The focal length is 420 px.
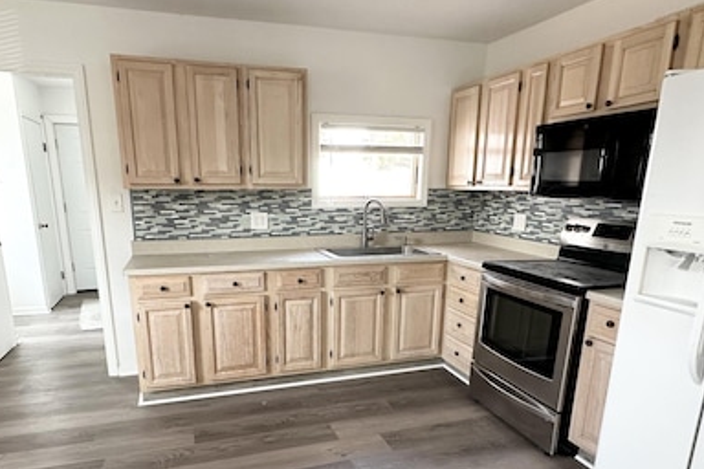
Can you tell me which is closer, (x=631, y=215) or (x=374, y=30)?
(x=631, y=215)

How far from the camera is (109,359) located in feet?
10.2

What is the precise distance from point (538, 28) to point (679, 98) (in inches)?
79.2

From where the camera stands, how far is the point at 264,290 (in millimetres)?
2928

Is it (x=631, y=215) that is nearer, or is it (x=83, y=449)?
(x=83, y=449)

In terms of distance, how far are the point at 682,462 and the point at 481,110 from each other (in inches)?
103

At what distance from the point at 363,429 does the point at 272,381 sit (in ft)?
2.89

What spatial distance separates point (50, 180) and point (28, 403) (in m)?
3.48

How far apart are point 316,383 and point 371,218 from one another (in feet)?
4.85

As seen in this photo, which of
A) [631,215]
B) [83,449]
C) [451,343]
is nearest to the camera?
[83,449]

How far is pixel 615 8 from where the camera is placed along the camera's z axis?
2.88 meters

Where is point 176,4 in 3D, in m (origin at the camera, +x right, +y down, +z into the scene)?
(-1.20, -1.53, 2.92)

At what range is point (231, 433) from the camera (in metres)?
2.46

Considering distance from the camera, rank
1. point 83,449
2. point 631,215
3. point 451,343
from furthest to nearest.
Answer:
point 451,343, point 631,215, point 83,449

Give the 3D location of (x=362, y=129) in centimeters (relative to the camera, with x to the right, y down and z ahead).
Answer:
(6, -87, 370)

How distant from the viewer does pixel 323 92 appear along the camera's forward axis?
3.51 metres

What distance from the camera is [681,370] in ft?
5.43

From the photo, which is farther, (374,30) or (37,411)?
(374,30)

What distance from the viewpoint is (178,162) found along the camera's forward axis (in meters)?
2.91

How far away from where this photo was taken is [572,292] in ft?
7.50

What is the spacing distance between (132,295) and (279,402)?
122 centimetres

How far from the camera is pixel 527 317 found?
8.47 ft

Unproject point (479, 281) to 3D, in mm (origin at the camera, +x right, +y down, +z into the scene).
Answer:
(875, 346, 3027)
